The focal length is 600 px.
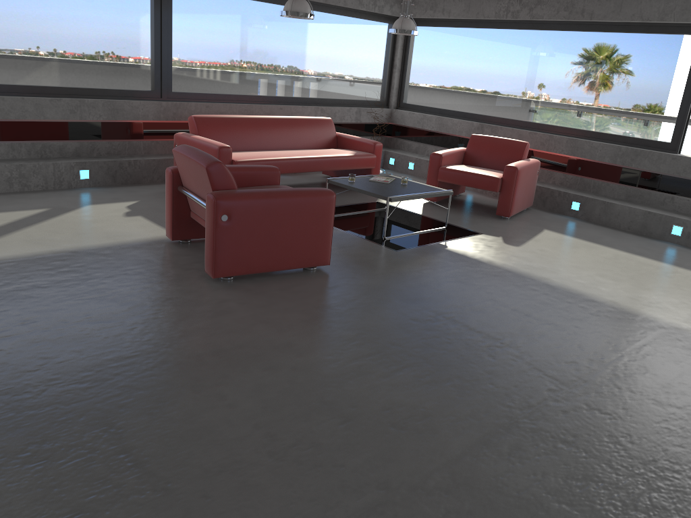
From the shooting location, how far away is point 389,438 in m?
2.79

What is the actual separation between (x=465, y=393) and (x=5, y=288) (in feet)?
10.1

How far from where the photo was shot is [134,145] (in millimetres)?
7514

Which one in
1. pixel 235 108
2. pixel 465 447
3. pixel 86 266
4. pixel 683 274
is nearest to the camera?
pixel 465 447

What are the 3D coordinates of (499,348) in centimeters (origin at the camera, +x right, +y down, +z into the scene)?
(98, 57, 384)

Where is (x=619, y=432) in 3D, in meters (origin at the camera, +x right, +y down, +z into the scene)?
(1.39, 0.88, 3.03)

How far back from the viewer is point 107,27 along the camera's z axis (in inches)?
277

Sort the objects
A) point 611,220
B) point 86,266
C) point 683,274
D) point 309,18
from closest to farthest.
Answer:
1. point 86,266
2. point 683,274
3. point 309,18
4. point 611,220

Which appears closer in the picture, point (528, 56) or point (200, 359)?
point (200, 359)

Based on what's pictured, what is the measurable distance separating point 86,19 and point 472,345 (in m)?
5.86

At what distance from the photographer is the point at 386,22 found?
9.90m

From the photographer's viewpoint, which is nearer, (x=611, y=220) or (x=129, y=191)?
(x=129, y=191)

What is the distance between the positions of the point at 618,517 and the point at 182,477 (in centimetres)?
177

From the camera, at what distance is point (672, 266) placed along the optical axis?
6.05m

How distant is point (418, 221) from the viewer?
6873mm

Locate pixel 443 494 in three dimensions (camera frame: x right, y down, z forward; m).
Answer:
(0.40, 0.97, 2.46)

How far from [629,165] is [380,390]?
5.93m

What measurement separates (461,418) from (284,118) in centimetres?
587

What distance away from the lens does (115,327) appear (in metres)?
3.61

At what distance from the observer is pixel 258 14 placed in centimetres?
832

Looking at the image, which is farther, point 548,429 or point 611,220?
point 611,220

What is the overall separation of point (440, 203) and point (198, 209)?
389cm

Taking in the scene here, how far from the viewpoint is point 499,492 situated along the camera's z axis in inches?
98.4
